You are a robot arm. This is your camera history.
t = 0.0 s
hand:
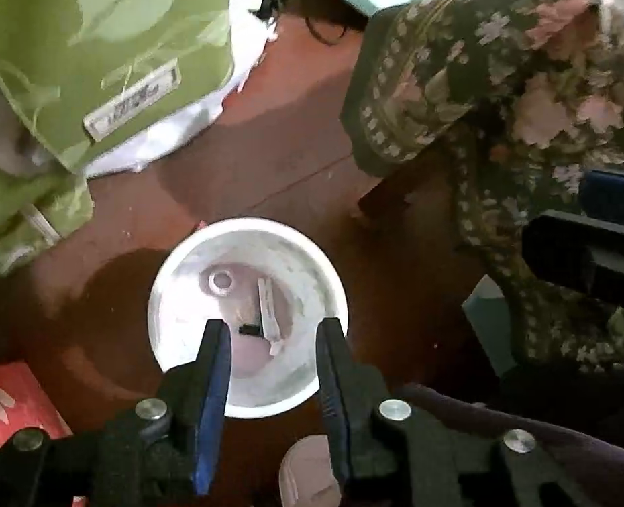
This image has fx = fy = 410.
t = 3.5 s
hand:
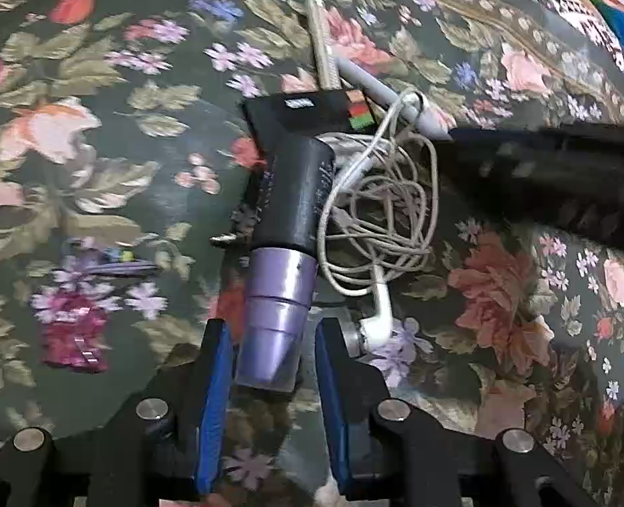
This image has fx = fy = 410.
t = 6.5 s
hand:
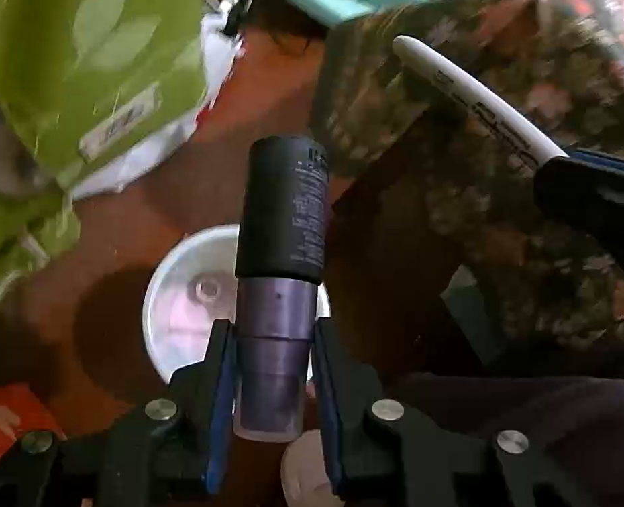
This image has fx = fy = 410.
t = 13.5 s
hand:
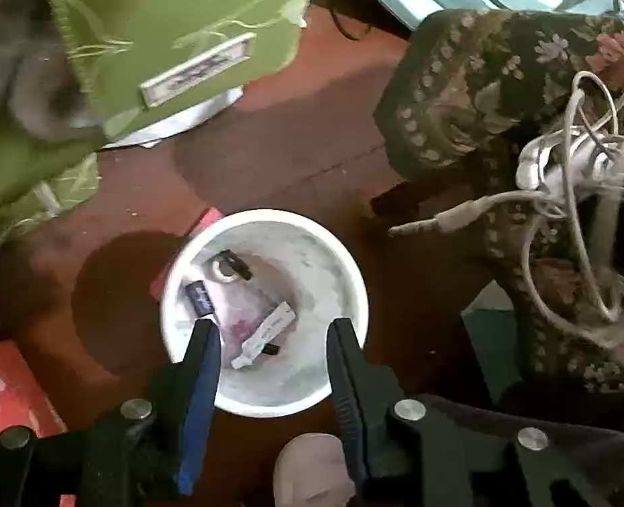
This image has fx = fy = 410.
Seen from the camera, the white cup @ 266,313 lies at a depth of 52.5 cm.
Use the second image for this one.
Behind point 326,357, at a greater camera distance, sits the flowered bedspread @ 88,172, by 2.2 cm.
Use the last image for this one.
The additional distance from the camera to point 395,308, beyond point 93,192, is 13.9 cm.
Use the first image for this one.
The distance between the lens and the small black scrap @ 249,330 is 53.4 cm.
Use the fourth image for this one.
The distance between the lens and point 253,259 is 50.0 cm.
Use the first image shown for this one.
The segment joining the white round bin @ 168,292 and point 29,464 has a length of 32.9 cm.
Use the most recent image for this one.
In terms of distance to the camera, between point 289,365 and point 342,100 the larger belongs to point 342,100.
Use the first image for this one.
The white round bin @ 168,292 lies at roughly 37.3 cm from the camera.
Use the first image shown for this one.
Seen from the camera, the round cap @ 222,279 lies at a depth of 53.1 cm.
